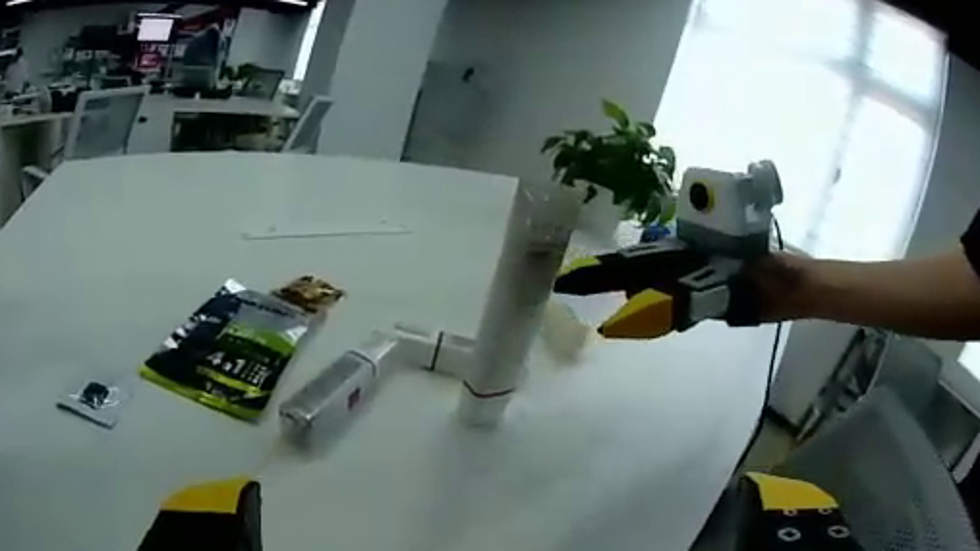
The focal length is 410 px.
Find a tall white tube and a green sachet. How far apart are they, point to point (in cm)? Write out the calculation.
Tall white tube: pixel (511, 298), depth ≈ 26.2 cm
Green sachet: pixel (232, 345), depth ≈ 28.3 cm
Offset across the image ≈ 23.0 cm
Depth offset = 28.3 - 26.2 = 2.1 cm
Straight-line distance = sqrt(offset across the image^2 + depth offset^2) = sqrt(23.0^2 + 2.1^2) = 23.1 cm
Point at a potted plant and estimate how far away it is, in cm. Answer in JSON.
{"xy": [617, 163], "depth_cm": 98.5}
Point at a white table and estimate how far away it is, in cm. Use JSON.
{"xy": [165, 221], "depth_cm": 43.3}
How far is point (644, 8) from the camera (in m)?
2.210
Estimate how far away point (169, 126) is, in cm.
150.6
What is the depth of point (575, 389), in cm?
39.0
